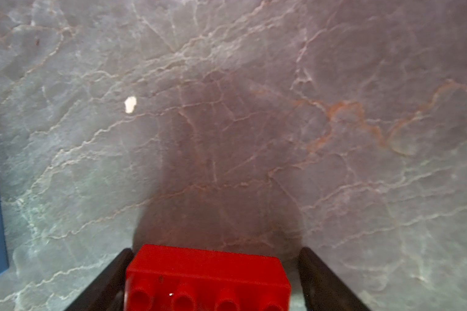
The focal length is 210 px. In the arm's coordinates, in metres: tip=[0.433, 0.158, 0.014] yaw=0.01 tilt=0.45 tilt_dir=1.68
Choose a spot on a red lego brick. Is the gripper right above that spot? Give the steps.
Red lego brick: at (207, 285)
Going straight down, the gripper lands at: (217, 262)
Offset right in the image ≈ -0.002 m
Offset up in the image ≈ 0.003 m
Image right, in the arm's axes = (cos(yaw), sin(yaw)) = (cos(0.01), sin(0.01)) = (1.000, 0.010)
Image up, in the arm's axes = (-sin(yaw), cos(yaw)) = (-0.010, 1.000)
Move = offset right × image right + offset up × image up = -0.002 × (1.000, 0.010) + 0.003 × (-0.010, 1.000) = (-0.002, 0.003) m
New position = tip + move = (0.433, 0.158) + (-0.002, 0.003) = (0.431, 0.161) m
Distance to move = √((-0.002)² + 0.003²) = 0.004 m
Lined up (within 0.02 m)? 0.004 < 0.02, so yes
